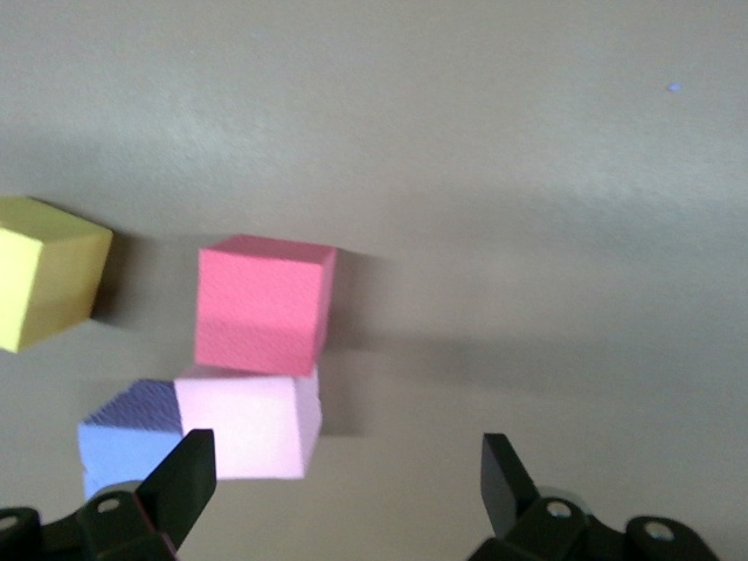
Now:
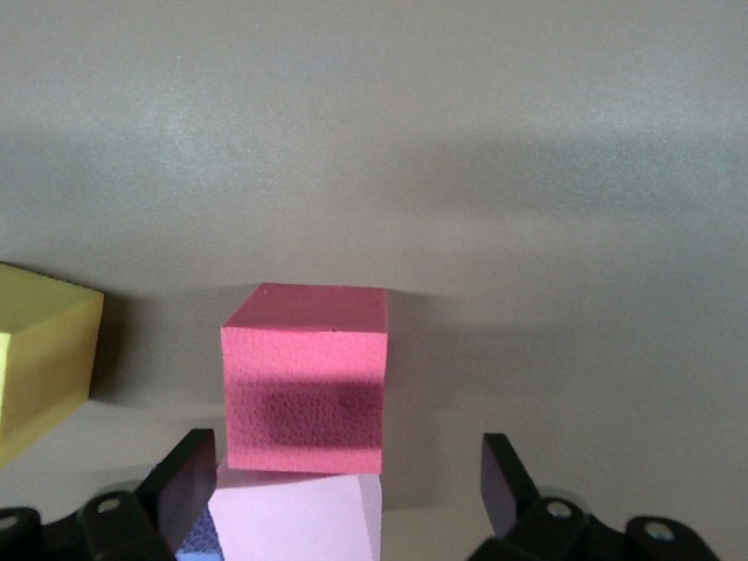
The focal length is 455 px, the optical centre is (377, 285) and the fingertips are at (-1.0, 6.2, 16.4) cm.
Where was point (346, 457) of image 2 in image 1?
[285, 361]
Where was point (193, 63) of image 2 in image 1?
[201, 57]
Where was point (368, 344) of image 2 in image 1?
[308, 272]
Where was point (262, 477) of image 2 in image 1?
[220, 374]
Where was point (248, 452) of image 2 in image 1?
[211, 351]
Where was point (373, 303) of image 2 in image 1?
[321, 251]
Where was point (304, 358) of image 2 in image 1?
[260, 279]
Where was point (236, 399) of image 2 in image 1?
[206, 307]
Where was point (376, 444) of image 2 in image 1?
[308, 352]
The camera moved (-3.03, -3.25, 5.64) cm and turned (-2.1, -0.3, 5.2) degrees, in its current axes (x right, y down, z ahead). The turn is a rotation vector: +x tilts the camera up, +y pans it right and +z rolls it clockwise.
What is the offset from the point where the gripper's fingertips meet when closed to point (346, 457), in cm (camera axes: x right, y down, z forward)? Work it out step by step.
Same point in image 1: (285, 361)
Lens distortion: small
Without the rotation = (285, 361) rotated by (2.1, 0.3, -5.2) degrees = (294, 352)
Shift in y = 352 - 457 = -105 px
Pixels from centre = 352 - 285 = 67 px
Depth = (focal length * move down - pixels from centre * move ahead) / shift = (455 * (-3.25) - 67 * 5.64) / (-105) = (-1478.75 - 377.88) / (-105) = -1856.63 / (-105) = 17.7 cm
Right of the camera = (x - centre x) * depth / focal length = (346 - 377) * 17.7 / 455 = -1.2 cm
Down from the camera = (y - centre y) * depth / focal length = (457 - 285) * 17.7 / 455 = 6.7 cm
From the fingertips = (right, down, depth) - fingertips = (-1.2, 6.7, 17.7) - (-1.0, 6.2, 16.4) = (-0.2, 0.5, 1.3) cm
Between the fingers? maybe
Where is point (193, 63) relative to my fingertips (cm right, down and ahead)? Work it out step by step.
Same point in image 1: (201, 57)
Lens distortion: small, but there's too little parallax to triangulate reliably
Depth by eye ~ 19.4 cm
Right of the camera ~ -8.0 cm
Down from the camera ~ -9.6 cm
From the fingertips = (right, down, depth) - fingertips = (-8.0, -9.6, 19.4) - (-1.0, 6.2, 16.4) = (-7.0, -15.8, 3.0) cm
Between the fingers? no
